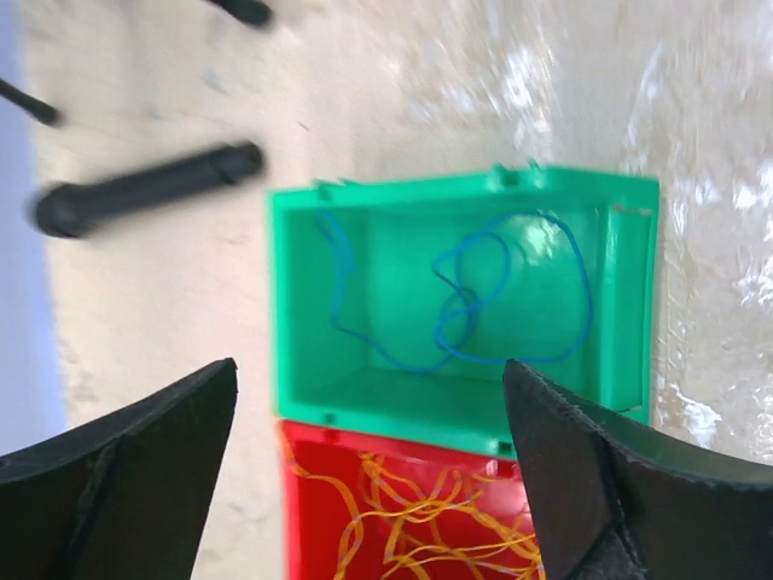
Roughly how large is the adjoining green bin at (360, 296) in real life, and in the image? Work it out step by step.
Real size ≈ 18.1 cm
Edge pixels: (276, 319), (650, 307)
Apparent size = √((650 - 276)² + (319 - 307)²) = 374 px
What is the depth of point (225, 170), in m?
0.321
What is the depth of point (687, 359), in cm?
23.6
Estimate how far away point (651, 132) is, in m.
0.232
